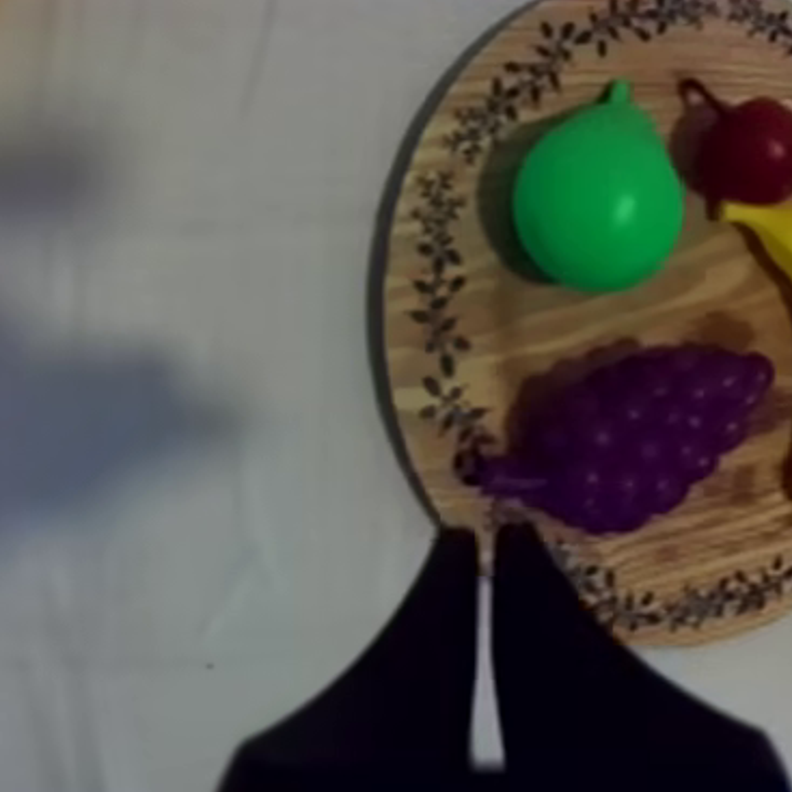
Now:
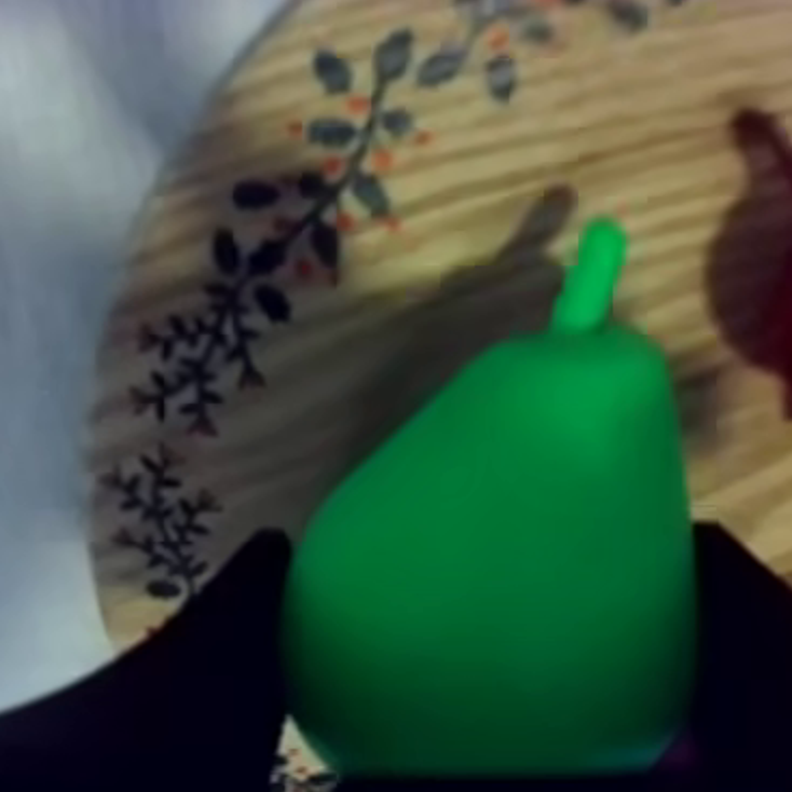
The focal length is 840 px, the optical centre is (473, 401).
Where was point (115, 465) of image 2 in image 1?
[424, 172]
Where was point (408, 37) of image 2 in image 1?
[573, 24]
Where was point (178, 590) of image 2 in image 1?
[432, 250]
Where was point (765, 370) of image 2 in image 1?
[698, 194]
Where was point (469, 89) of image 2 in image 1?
[591, 48]
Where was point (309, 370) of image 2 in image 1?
[518, 147]
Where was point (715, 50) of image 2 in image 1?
[675, 53]
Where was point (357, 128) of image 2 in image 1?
[551, 53]
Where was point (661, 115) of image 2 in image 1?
[655, 74]
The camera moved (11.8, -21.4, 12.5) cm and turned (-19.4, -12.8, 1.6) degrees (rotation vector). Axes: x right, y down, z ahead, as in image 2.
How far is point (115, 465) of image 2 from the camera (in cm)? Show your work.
In image 1: (424, 172)
Lens distortion: too large to triangulate
Depth by eye ≈ 15.8 cm
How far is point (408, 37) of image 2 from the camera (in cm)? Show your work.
In image 1: (573, 24)
Lens distortion: too large to triangulate
Depth by eye ≈ 12.9 cm
